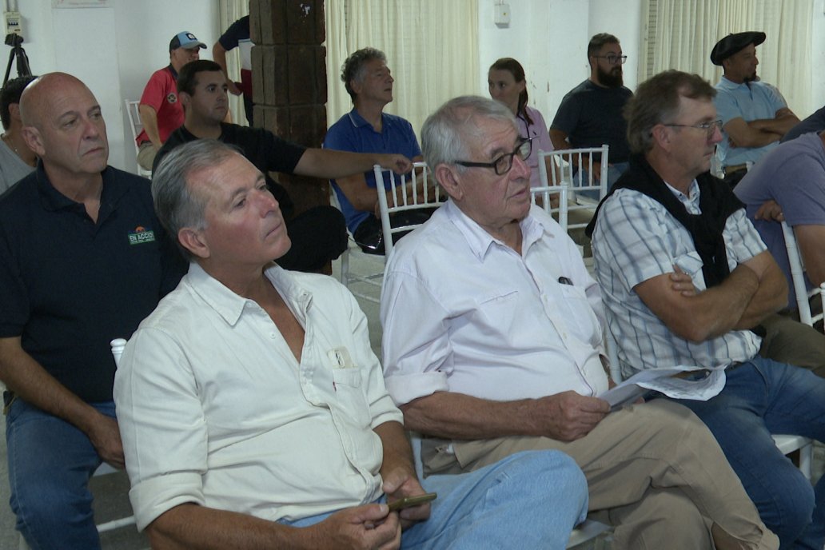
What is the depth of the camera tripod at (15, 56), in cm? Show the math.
Edges: (7, 34), (4, 85)
True size: about 33.8 cm
Apparent size = sqrt((7 - 4)^2 + (85 - 34)^2) = 51 px
Focal length: about 900 px
Depth = focal length * true size / apparent size = 900 * 33.8 / 51 = 596.5 cm
